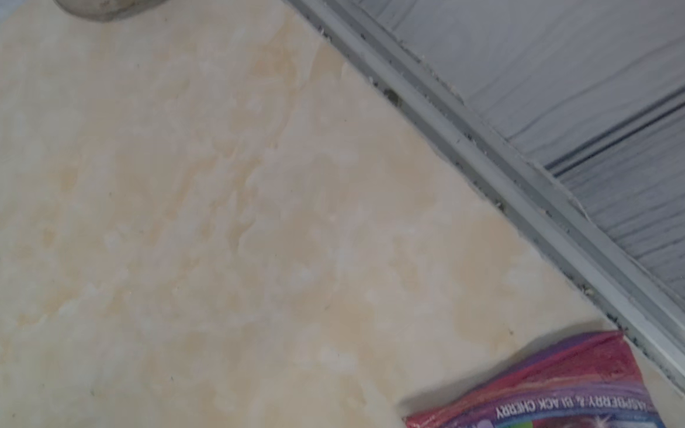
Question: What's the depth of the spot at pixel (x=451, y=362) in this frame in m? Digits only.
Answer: 0.243

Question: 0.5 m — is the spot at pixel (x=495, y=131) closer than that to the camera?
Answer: Yes.

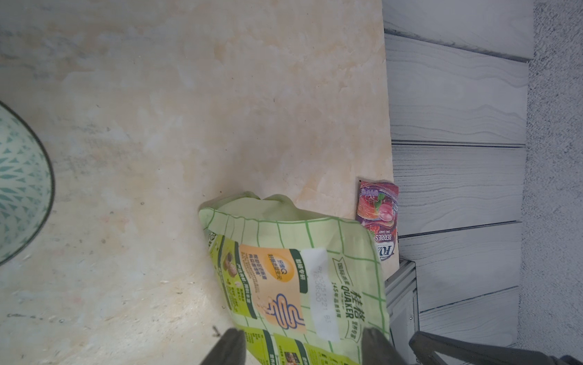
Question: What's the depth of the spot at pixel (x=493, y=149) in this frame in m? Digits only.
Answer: 0.431

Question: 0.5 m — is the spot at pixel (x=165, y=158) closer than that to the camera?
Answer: Yes.

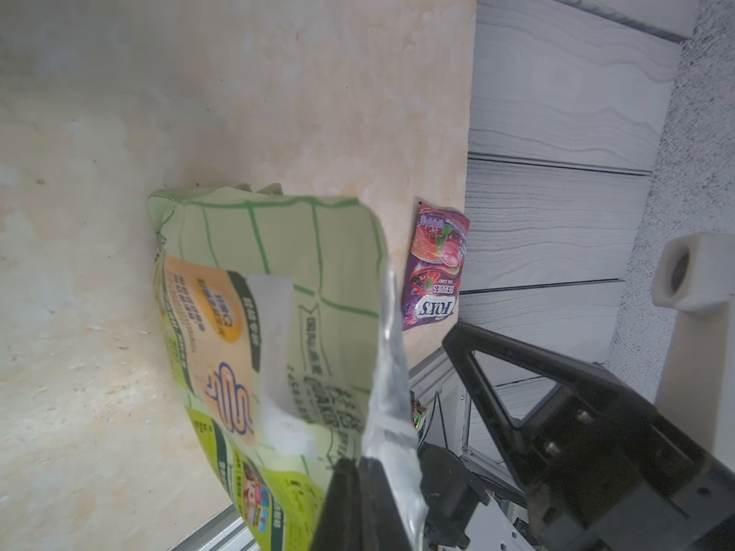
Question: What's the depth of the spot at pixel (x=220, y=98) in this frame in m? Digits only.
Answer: 0.213

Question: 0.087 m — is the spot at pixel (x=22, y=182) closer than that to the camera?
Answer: No.

